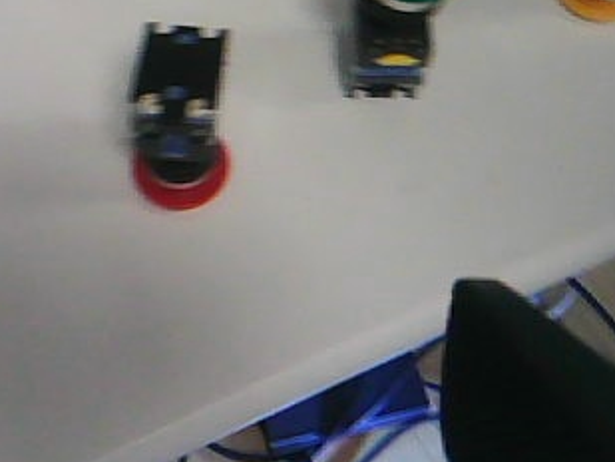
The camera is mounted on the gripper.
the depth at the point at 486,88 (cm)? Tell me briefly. I'd say 41.2 cm.
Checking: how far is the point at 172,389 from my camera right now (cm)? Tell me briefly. I'd say 34.8 cm.
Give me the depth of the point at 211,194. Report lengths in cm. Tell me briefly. It's 37.2 cm away.
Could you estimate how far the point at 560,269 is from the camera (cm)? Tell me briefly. Estimated at 38.4 cm.
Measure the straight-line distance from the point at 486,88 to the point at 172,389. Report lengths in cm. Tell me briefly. Estimated: 17.8 cm.
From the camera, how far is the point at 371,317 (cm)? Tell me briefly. Depth: 36.9 cm.
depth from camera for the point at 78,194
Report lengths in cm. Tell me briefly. 37.6 cm or so.
